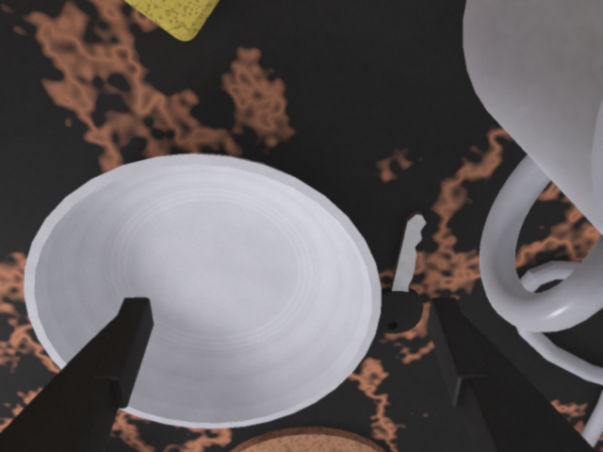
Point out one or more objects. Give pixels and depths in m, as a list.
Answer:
- bowl [212,284]: 0.198 m
- key [399,294]: 0.205 m

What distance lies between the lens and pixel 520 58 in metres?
0.121

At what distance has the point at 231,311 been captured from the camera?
8.06 inches

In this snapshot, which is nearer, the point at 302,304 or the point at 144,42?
the point at 144,42

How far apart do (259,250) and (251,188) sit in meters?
0.026

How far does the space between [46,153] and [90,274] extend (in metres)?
0.042

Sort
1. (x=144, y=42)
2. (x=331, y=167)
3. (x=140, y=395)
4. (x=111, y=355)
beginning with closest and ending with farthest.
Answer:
1. (x=111, y=355)
2. (x=144, y=42)
3. (x=331, y=167)
4. (x=140, y=395)

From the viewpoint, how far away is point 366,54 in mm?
161

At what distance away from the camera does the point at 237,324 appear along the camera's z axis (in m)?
0.208

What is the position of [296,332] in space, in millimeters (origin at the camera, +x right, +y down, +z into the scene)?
(-2, 40, 207)

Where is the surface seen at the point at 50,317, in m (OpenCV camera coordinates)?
(-0.081, 0.030, 0.180)

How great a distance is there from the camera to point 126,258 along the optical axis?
0.623ft

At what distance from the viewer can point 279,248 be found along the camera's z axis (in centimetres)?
19.1

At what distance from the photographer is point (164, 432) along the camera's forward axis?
245 millimetres

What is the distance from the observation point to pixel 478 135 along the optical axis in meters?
0.176

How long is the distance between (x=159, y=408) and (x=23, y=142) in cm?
10.3

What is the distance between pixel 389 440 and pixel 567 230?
0.409 ft

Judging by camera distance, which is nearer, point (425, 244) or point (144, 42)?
point (144, 42)
